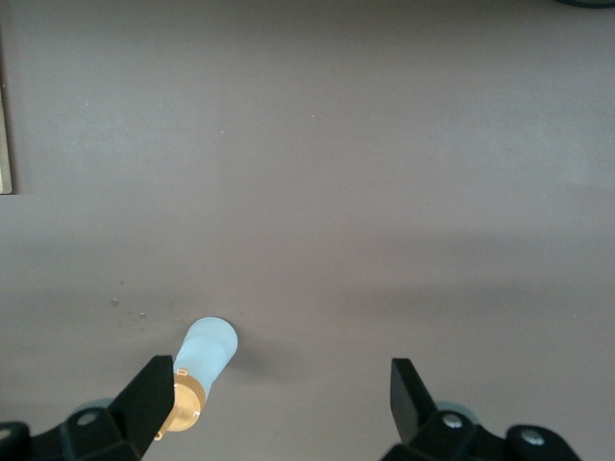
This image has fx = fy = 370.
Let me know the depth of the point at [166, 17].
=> ~18.1 inches
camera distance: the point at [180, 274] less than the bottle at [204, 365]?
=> nope
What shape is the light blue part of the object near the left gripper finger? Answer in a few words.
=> A cylinder with a rounded end
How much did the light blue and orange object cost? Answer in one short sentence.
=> The photo doesn't show its price, so I can't tell.
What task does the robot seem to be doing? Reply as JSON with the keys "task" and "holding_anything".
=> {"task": "reaching for or picking up a small object from a flat surface", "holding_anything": false}
